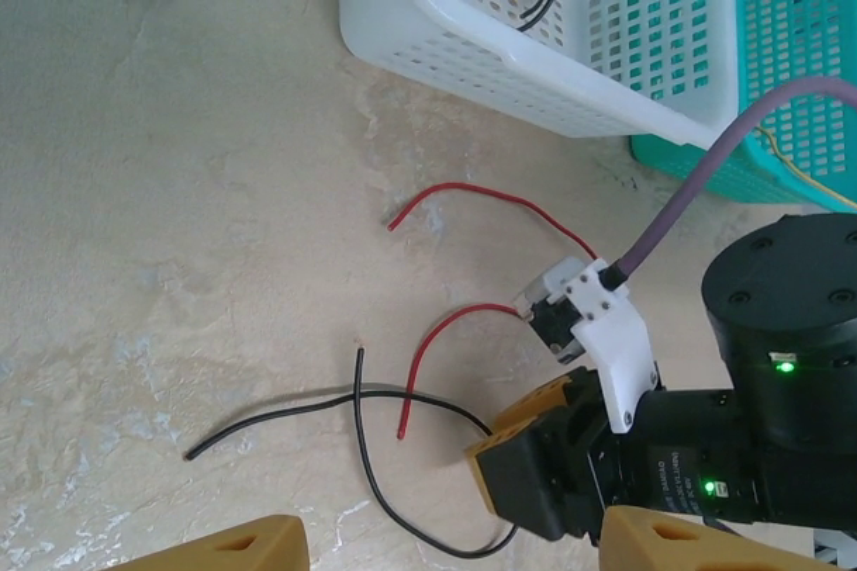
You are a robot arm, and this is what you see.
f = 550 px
The white basket at (583, 76) lies to the gripper's right.
From where the picture was taken, the white basket at (583, 76) is about 249 millimetres away.
